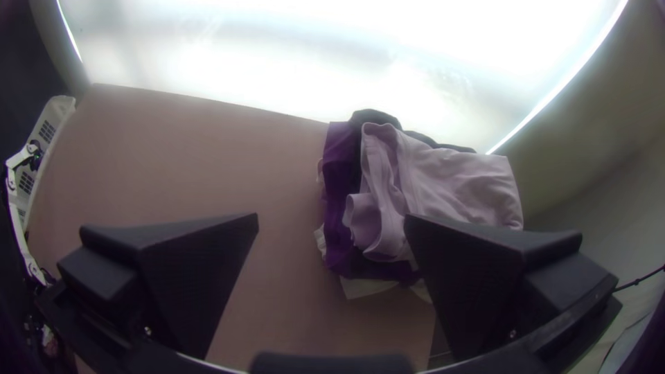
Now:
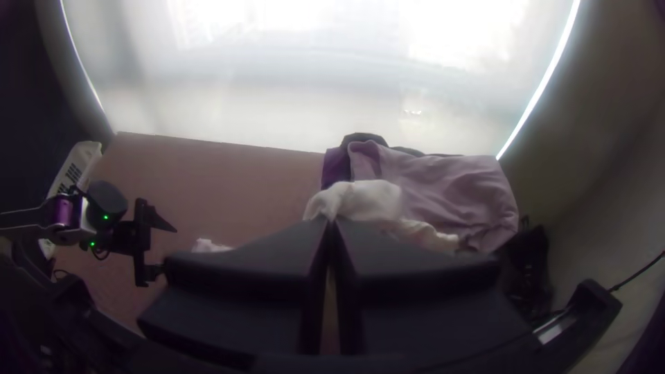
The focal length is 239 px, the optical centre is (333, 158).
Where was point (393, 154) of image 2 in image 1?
[411, 143]
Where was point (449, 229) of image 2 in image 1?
hidden
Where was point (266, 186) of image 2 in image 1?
[253, 155]
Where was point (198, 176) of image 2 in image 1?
[177, 139]
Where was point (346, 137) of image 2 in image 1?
[356, 113]
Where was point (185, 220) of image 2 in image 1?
[162, 190]
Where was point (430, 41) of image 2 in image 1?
[455, 22]
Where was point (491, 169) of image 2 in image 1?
[504, 173]
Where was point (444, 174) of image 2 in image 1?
[458, 171]
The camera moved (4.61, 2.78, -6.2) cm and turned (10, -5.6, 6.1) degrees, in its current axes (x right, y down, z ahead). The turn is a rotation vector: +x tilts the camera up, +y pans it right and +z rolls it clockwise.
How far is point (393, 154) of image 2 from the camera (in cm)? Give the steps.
Match in image 1: (411, 143)
Lens distortion: small
With the camera's turn undone = (411, 143) rotated by (-10, 5.6, -6.1) degrees = (438, 175)
Disparity in x = 438 − 393 = 45 px
Pixels from centre = 438 − 333 = 105 px
Depth = (focal length × move right − pixels from centre × move ahead) ÷ disparity = (239 × 4.61 − 105 × (-6.2)) ÷ 45 = (1101.79 − (-651)) ÷ 45 = 1752.79 ÷ 45 = 39.0 cm
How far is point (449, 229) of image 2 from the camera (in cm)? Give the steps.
Match in image 1: hidden, so can't triangulate
Depth ≈ 32.8 cm
